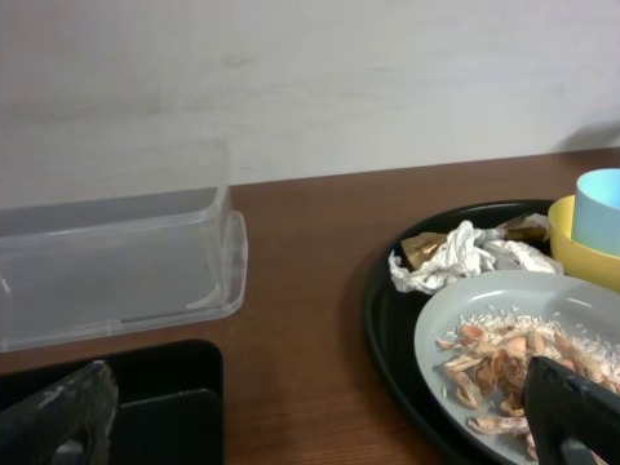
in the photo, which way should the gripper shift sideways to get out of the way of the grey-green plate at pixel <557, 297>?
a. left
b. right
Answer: a
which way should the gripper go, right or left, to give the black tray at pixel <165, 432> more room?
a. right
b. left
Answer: a
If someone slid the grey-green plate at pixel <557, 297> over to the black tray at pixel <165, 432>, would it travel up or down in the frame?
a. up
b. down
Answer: b
